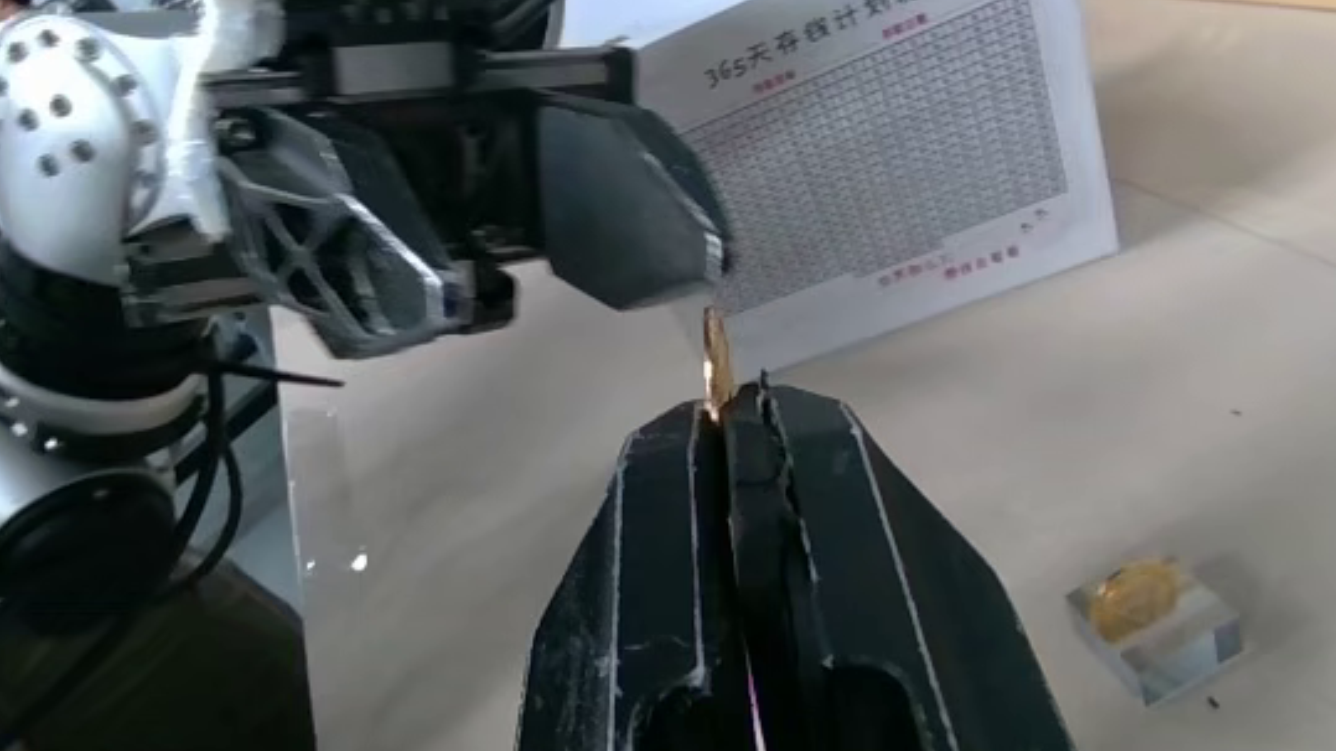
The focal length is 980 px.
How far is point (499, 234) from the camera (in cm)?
17.5
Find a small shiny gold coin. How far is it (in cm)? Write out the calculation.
Location: (1136, 593)
Edges: (1092, 618), (1178, 575)
Span in the image = sqrt((1178 - 1092)^2 + (618 - 575)^2) = 96 px
Physical span: about 2.4 cm
Depth = focal length * physical span / span in the image = 980 * 2.4 / 96 = 24.5 cm
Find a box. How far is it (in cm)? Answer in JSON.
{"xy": [856, 30], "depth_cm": 30.8}
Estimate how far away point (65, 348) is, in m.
0.279
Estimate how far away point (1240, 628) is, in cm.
25.3
